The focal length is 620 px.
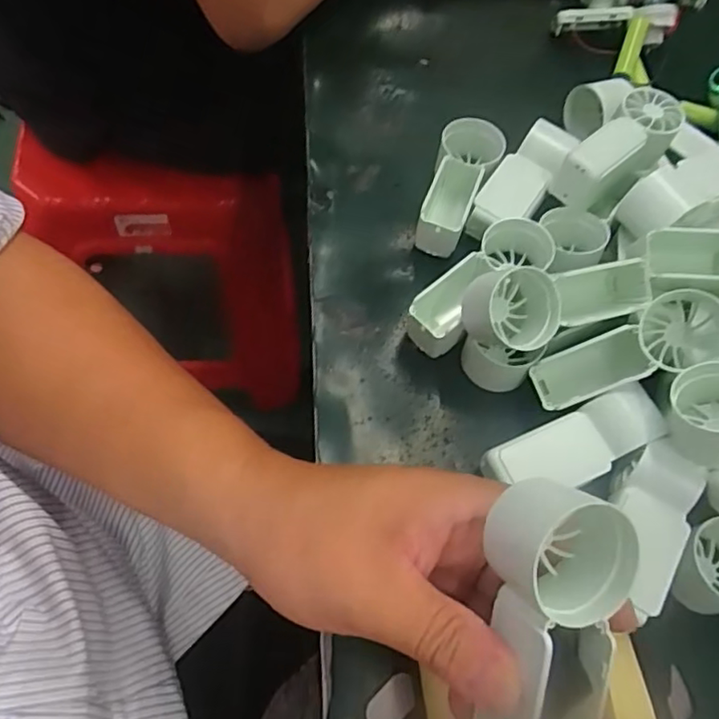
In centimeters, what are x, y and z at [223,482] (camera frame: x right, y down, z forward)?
(-5.2, 4.8, 24.0)

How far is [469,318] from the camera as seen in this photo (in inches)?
12.61

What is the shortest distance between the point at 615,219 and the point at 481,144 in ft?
0.319

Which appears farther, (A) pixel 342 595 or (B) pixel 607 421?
(B) pixel 607 421

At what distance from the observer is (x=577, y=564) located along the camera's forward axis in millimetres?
217

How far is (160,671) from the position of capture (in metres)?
0.319

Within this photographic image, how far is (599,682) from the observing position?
19.7cm

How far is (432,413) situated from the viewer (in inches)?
13.14

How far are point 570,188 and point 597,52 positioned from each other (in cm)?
19.6

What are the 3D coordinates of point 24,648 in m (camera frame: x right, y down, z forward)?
(-0.135, 0.117, 0.251)

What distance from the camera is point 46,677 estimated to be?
0.810ft

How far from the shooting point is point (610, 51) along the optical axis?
488 millimetres

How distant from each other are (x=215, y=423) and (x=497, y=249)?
0.202 meters

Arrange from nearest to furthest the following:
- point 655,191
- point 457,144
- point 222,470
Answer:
point 222,470
point 655,191
point 457,144

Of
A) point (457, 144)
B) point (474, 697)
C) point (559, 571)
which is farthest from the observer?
point (457, 144)

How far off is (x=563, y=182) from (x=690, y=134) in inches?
4.80

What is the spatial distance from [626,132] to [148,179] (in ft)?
1.726

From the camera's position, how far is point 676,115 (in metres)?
0.378

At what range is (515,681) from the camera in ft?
0.629

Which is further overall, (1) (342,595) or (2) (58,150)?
(2) (58,150)

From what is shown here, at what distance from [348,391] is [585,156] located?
0.192 m

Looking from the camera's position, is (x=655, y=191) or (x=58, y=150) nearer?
(x=655, y=191)

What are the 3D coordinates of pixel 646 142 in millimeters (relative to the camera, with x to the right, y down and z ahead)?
(172, -130, 373)
